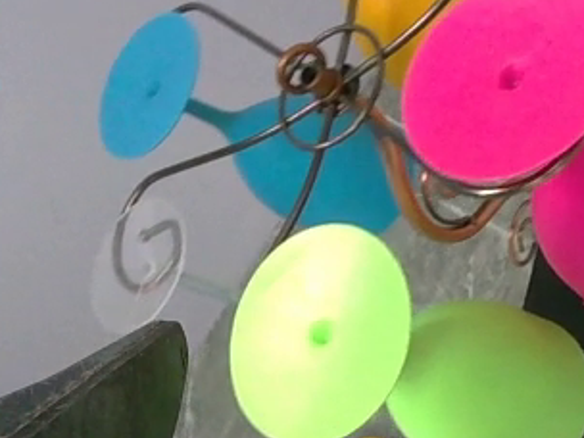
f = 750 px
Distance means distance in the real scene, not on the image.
How far off is pixel (x=552, y=37) from pixel (x=37, y=200)? No need to be exact.
Answer: 52 cm.
What distance is pixel (x=227, y=333) from the camera at? No need to be exact.
Answer: 79 cm.
Tell me how far into the scene pixel (x=583, y=241) sits, measured from the camera. No need to be exact.
Answer: 28 cm.
camera to pixel (x=552, y=37) distance pls
No need to be exact.
Answer: 23 cm.
